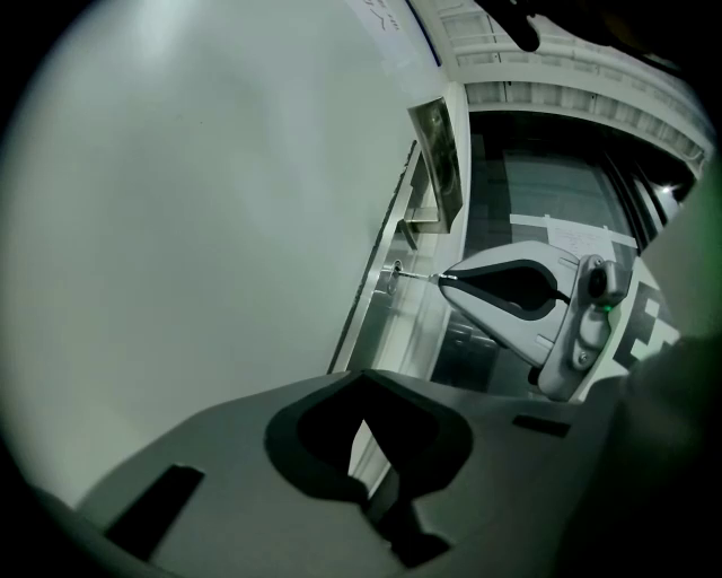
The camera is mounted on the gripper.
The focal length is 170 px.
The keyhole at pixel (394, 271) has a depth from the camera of 17.9 centimetres.
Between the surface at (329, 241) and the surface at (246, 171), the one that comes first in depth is the surface at (246, 171).
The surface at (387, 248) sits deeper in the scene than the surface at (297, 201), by 7.0 centimetres.
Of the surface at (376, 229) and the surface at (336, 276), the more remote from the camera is the surface at (376, 229).
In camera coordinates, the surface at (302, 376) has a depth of 12.2 centimetres.
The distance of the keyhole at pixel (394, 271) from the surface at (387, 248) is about 2.7 centimetres.
